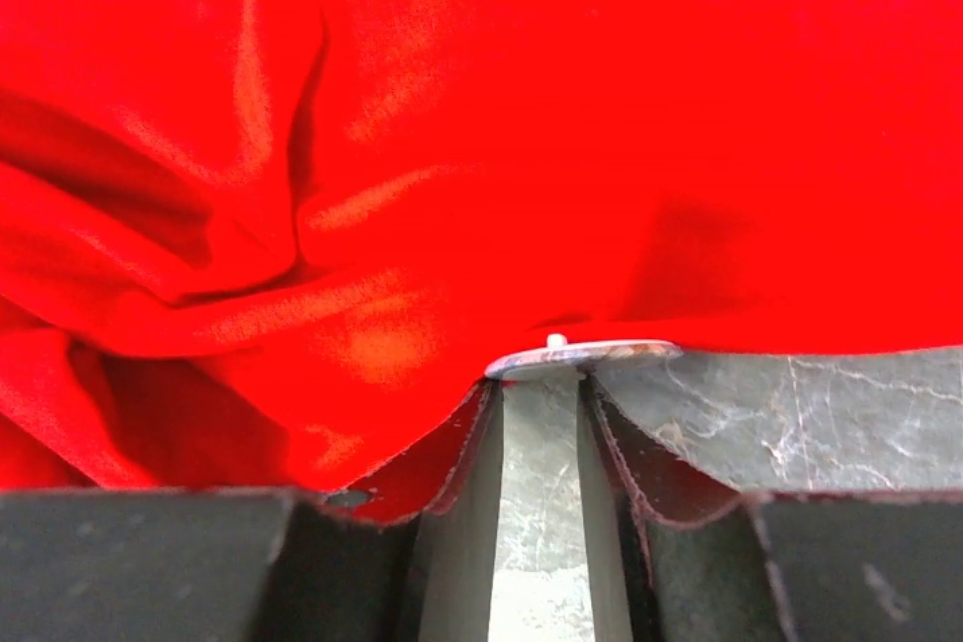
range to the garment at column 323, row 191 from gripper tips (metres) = 0.07
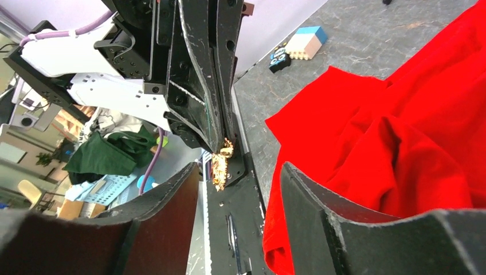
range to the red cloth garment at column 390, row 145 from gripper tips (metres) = 0.11
